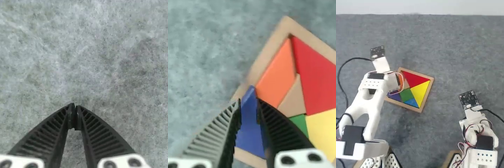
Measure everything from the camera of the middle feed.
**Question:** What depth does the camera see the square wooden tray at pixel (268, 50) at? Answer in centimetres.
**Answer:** Roughly 13.8 centimetres

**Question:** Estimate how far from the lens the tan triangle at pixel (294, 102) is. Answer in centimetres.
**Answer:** Roughly 14.4 centimetres

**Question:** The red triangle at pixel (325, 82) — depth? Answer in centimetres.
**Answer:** Roughly 14.5 centimetres

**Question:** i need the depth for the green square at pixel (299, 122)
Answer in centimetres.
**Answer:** Roughly 14.7 centimetres

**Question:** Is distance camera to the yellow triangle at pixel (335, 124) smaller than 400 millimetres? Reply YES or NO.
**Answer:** YES

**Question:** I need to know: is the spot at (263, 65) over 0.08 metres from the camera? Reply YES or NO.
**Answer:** YES

